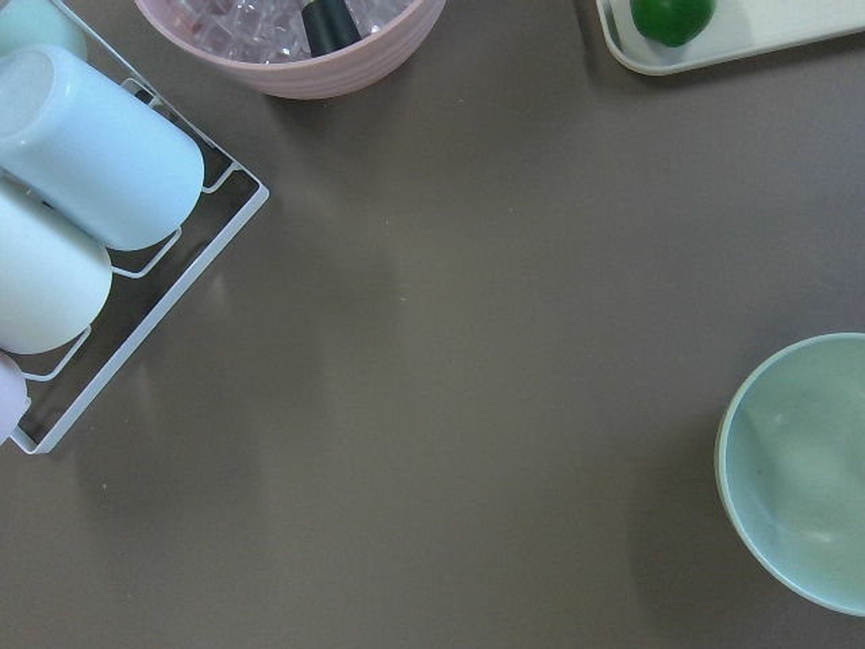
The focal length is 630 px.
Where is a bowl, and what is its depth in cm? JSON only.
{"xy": [791, 436], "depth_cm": 35.5}
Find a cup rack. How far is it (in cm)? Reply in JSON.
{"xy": [68, 377], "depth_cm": 40.9}
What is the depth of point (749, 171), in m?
0.384
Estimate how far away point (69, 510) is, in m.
0.397
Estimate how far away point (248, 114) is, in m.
0.426
